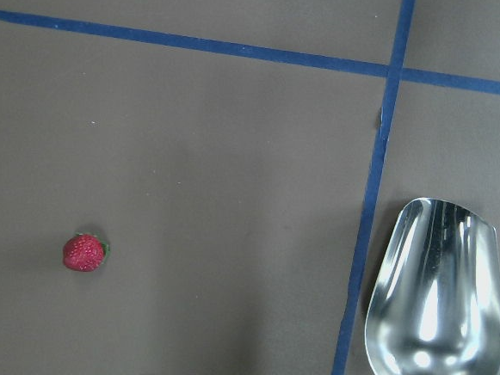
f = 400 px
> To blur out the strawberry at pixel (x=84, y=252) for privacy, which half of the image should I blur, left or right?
left
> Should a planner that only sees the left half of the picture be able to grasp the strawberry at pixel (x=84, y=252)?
yes
